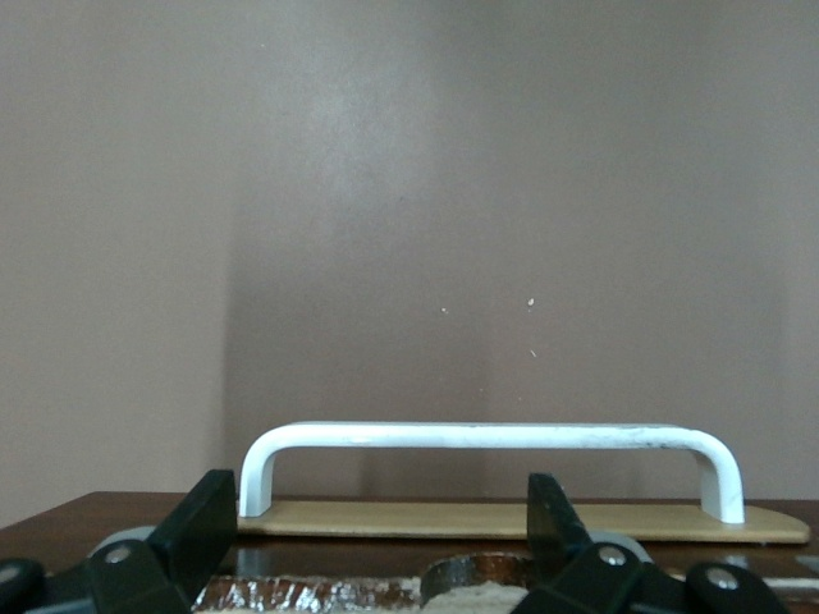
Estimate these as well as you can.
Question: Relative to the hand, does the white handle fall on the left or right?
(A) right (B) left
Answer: A

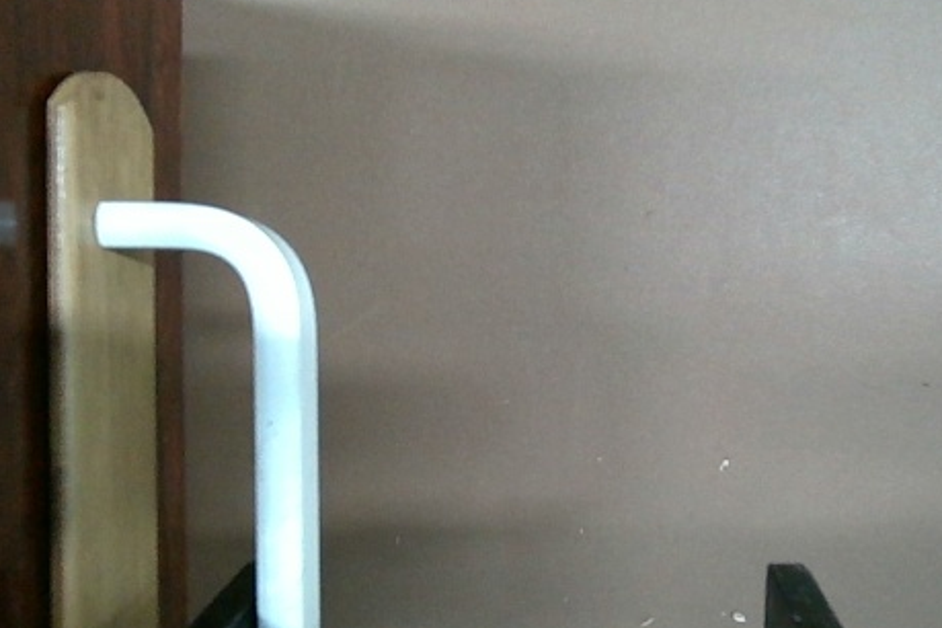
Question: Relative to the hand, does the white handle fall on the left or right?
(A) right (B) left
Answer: B

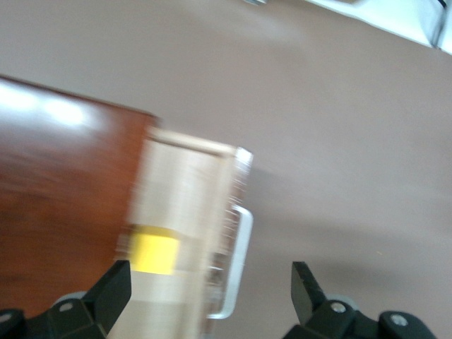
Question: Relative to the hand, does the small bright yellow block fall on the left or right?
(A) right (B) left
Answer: B

